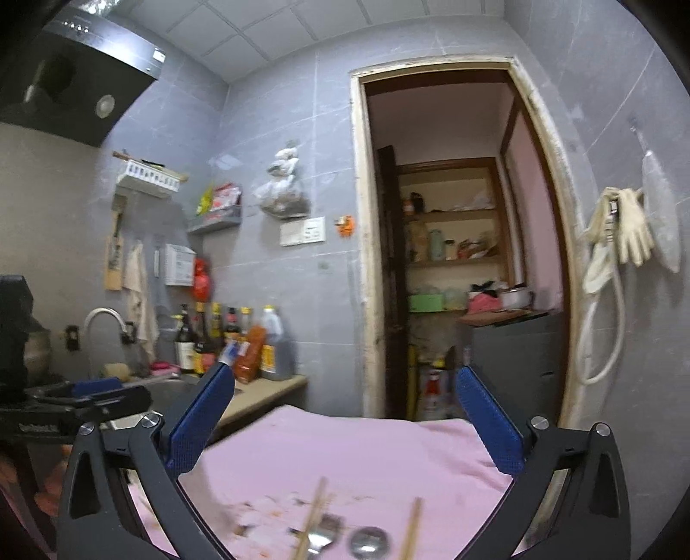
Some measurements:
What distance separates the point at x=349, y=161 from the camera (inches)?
approx. 34.1 inches
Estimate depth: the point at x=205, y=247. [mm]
approx. 1107 millimeters
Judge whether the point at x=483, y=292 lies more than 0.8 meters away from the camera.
yep
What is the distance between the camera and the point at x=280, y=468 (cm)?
approx. 34.1 centimeters
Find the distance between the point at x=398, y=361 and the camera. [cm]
approx. 147.5 centimeters
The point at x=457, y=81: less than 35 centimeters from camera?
nope
